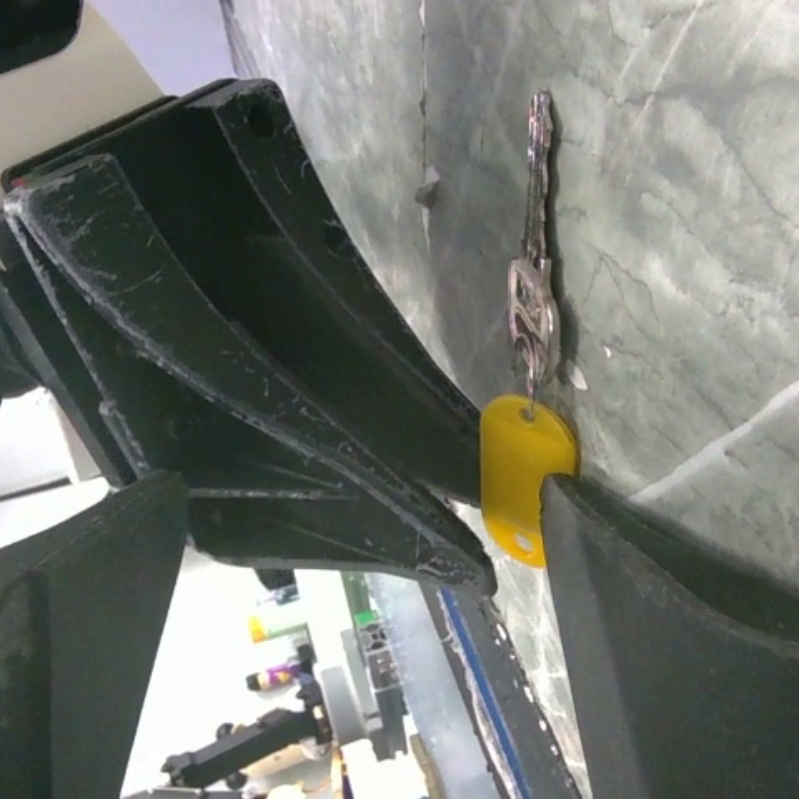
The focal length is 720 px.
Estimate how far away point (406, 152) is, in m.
0.21
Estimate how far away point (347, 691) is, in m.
1.01
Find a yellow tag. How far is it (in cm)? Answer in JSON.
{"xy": [528, 440], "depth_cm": 15.0}
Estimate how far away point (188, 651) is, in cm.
278.4
